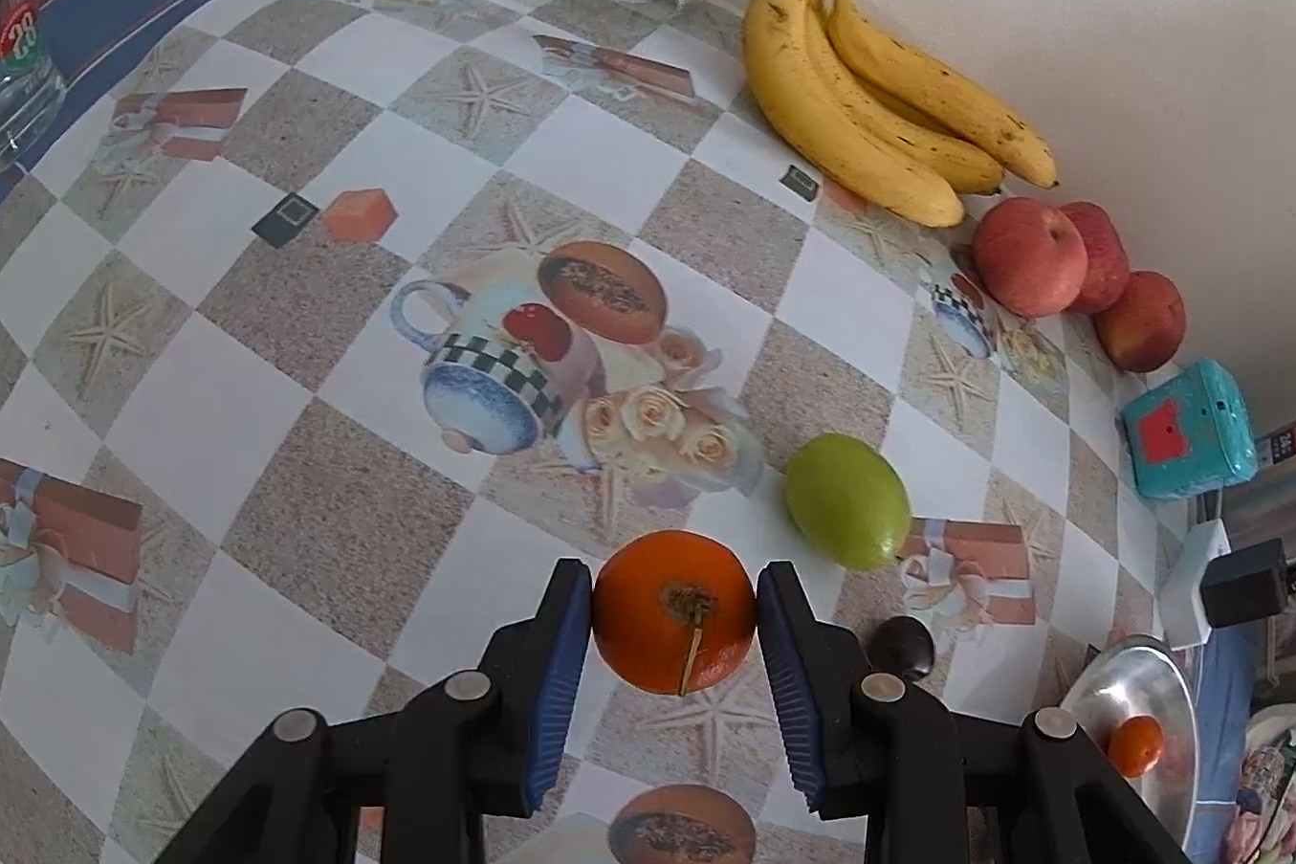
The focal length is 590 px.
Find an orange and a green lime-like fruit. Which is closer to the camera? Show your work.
Orange: pixel (675, 594), depth ≈ 11.0 cm
Green lime-like fruit: pixel (845, 496), depth ≈ 18.6 cm
Depths: 11.0 < 18.6
Closer to the camera: orange
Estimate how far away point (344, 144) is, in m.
0.205
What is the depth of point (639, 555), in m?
0.117
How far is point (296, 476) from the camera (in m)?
0.160
